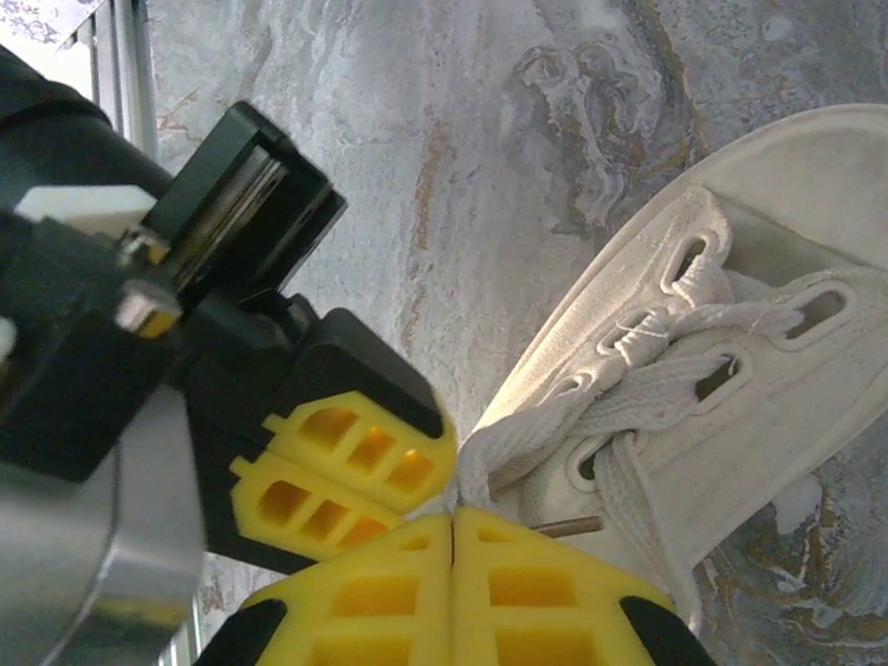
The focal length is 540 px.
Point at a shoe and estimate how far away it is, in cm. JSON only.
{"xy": [711, 360], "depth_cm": 14.0}
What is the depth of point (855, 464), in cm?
17.3
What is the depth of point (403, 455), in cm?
12.2
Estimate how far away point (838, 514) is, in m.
0.17
